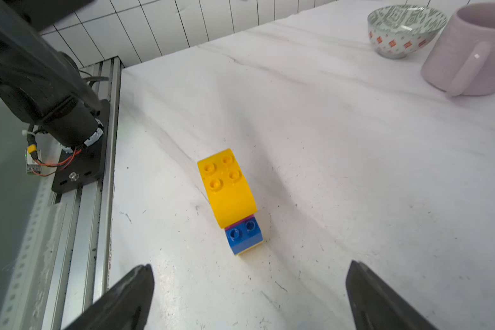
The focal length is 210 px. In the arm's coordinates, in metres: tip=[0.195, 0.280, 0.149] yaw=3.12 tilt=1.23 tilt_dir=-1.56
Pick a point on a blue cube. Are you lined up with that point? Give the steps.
Blue cube: at (244, 235)
Spot straight below the gripper: (260, 326)
Error right in the picture ≈ -0.011 m
Error up in the picture ≈ 0.058 m
Picture right, in the arm's axes = (cos(yaw), sin(yaw)) = (cos(3.12), sin(3.12)) = (-1.000, 0.022)
Picture up, in the arm's axes = (-sin(yaw), cos(yaw)) = (-0.022, -1.000)
Move = error right × picture right + error up × picture up = -0.011 × (-1.000, 0.022) + 0.058 × (-0.022, -1.000) = (0.010, -0.058) m
Target = tip + move = (0.195, 0.280) + (0.010, -0.058) = (0.205, 0.222) m
Length of the move = √(0.010² + (-0.058)²) = 0.059 m
Lined up (within 0.02 m)? 0.059 ≥ 0.02, so no
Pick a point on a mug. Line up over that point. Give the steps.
Mug: at (490, 32)
Spot straight below the gripper: (260, 326)
Error right in the picture ≈ 0.291 m
Error up in the picture ≈ 0.251 m
Picture right, in the arm's axes = (cos(yaw), sin(yaw)) = (cos(3.12), sin(3.12)) = (-1.000, 0.022)
Picture up, in the arm's axes = (-sin(yaw), cos(yaw)) = (-0.022, -1.000)
Move = error right × picture right + error up × picture up = 0.291 × (-1.000, 0.022) + 0.251 × (-0.022, -1.000) = (-0.297, -0.245) m
Target = tip + move = (0.195, 0.280) + (-0.297, -0.245) = (-0.102, 0.035) m
Length of the move = √((-0.297)² + (-0.245)²) = 0.385 m
Lined up before the move (within 0.02 m)? 0.385 ≥ 0.02, so no
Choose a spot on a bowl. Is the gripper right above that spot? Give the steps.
Bowl: at (399, 35)
Spot straight below the gripper: (260, 326)
Error right in the picture ≈ 0.240 m
Error up in the picture ≈ 0.343 m
Picture right, in the arm's axes = (cos(yaw), sin(yaw)) = (cos(3.12), sin(3.12)) = (-1.000, 0.022)
Picture up, in the arm's axes = (-sin(yaw), cos(yaw)) = (-0.022, -1.000)
Move = error right × picture right + error up × picture up = 0.240 × (-1.000, 0.022) + 0.343 × (-0.022, -1.000) = (-0.248, -0.338) m
Target = tip + move = (0.195, 0.280) + (-0.248, -0.338) = (-0.053, -0.058) m
Length of the move = √((-0.248)² + (-0.338)²) = 0.419 m
Lined up (within 0.02 m)? 0.419 ≥ 0.02, so no
